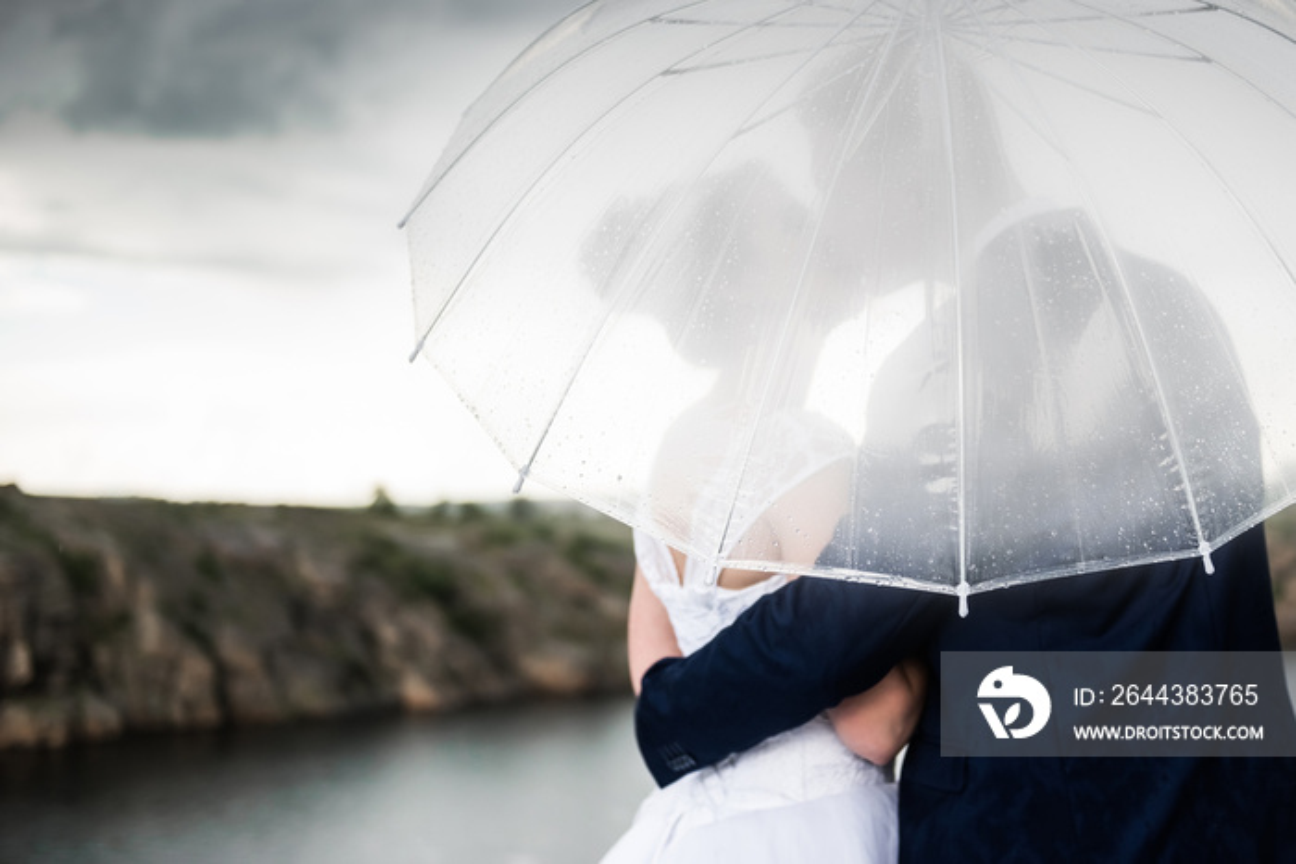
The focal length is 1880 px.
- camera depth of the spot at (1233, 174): 5.9 feet
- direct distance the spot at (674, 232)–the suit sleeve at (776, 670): 1.5 feet
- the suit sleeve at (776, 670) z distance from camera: 5.8 feet
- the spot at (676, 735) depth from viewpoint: 6.2 feet
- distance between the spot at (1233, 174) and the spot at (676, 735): 2.5 feet
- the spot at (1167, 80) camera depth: 6.0 feet
